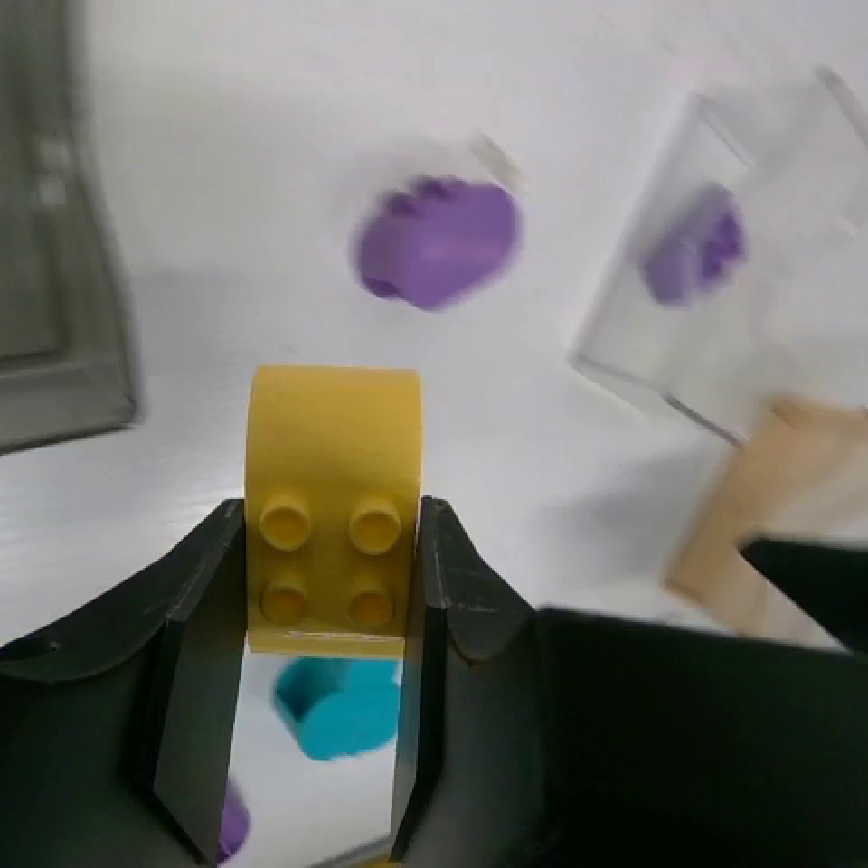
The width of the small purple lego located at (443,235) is 6.5 cm.
